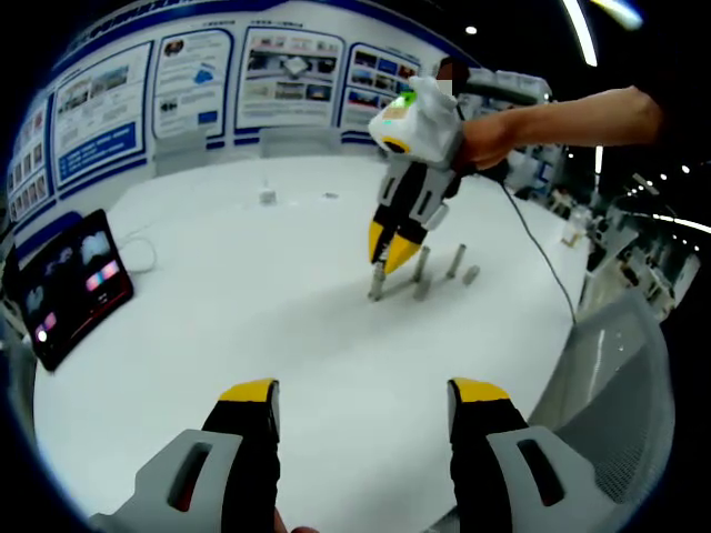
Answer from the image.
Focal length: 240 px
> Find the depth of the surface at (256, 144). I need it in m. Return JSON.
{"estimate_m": 1.746}
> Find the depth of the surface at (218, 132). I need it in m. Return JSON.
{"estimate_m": 1.474}
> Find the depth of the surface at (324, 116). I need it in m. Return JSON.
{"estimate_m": 1.907}
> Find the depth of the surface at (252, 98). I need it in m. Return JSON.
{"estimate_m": 1.446}
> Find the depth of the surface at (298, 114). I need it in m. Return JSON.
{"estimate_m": 1.769}
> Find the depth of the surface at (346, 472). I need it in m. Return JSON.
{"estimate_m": 0.133}
